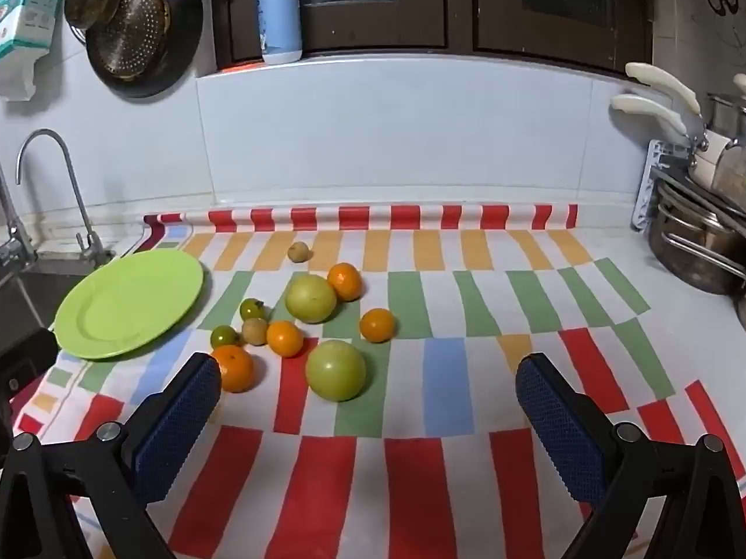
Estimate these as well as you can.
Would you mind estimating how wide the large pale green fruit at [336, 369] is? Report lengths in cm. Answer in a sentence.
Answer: The large pale green fruit at [336, 369] is roughly 4.9 cm across.
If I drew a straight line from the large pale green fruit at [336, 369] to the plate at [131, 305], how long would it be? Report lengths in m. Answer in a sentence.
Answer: The actual distance between the large pale green fruit at [336, 369] and the plate at [131, 305] is close to 0.295 m.
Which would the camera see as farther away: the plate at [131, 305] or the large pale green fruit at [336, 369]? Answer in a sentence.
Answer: Of the two, the plate at [131, 305] and the large pale green fruit at [336, 369], the farther is the plate.
